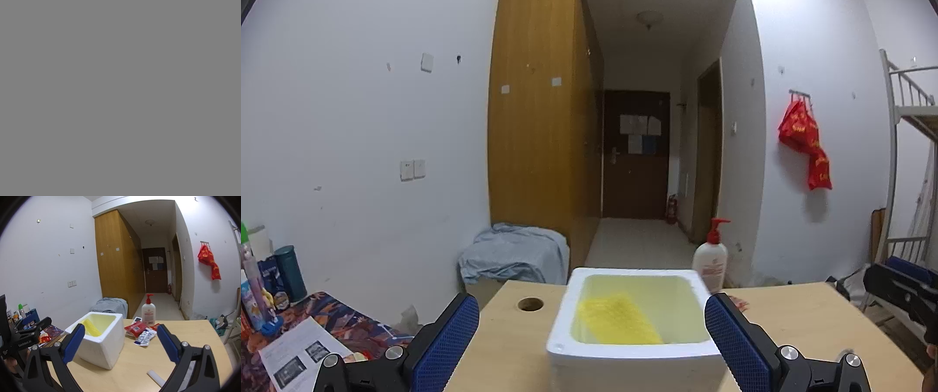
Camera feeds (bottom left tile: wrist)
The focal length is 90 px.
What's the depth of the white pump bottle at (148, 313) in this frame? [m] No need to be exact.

0.5 m

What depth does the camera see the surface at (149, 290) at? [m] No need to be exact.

4.1 m

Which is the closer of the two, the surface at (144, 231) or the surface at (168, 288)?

the surface at (144, 231)

